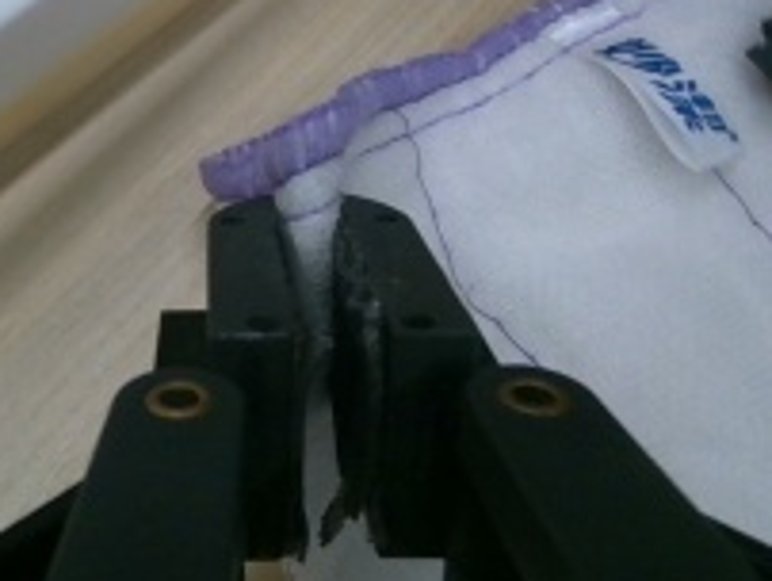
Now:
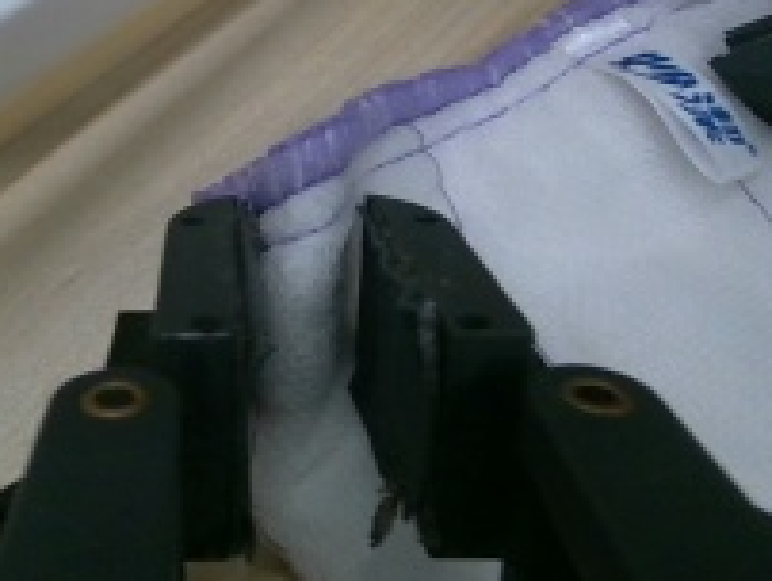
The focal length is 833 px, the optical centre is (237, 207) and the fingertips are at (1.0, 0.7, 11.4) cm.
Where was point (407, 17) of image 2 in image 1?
[341, 47]
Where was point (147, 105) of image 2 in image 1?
[81, 151]
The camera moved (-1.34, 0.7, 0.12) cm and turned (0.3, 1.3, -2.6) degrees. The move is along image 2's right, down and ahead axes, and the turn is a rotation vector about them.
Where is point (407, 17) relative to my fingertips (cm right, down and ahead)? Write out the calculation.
Match in image 1: (341, 47)
Lens distortion: small
Without the rotation = (341, 47) rotated by (-0.3, -1.3, 2.6) degrees = (329, 56)
Shift in x = 329 − 407 = -78 px
Pixels from centre = 329 − 237 = 92 px
Depth = (focal length × move right − pixels from centre × move ahead) / shift = (833 × (-1.34) − 92 × 0.12) / (-78) = (-1116.22 − 11.04) / (-78) = -1127.26 / (-78) = 14.5 cm
Right of the camera = (x − centre x) × depth / focal length = (407 − 237) × 14.5 / 833 = 3.0 cm
Down from the camera = (y − centre y) × depth / focal length = (17 − 207) × 14.5 / 833 = -3.3 cm
From the fingertips = (right, down, depth) − fingertips = (3.0, -3.3, 14.5) − (1.0, 0.7, 11.4) = (2.0, -4.0, 3.1) cm
Would the fingertips close on that exact spot? no
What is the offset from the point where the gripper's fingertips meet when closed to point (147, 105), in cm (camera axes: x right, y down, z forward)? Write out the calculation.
Match in image 1: (81, 151)
Lens distortion: small
Without the rotation = (81, 151) rotated by (-0.3, -1.3, 2.6) degrees = (64, 148)
Shift in x = 64 − 147 = -83 px
Pixels from centre = 64 − 237 = -173 px
Depth = (focal length × move right − pixels from centre × move ahead) / shift = (833 × (-1.34) − (-173) × 0.12) / (-83) = (-1116.22 − (-20.76)) / (-83) = -1095.46 / (-83) = 13.2 cm
Right of the camera = (x − centre x) × depth / focal length = (147 − 237) × 13.2 / 833 = -1.4 cm
Down from the camera = (y − centre y) × depth / focal length = (105 − 207) × 13.2 / 833 = -1.6 cm
From the fingertips = (right, down, depth) − fingertips = (-1.4, -1.6, 13.2) − (1.0, 0.7, 11.4) = (-2.4, -2.3, 1.8) cm
Would the fingertips close on that exact spot? no
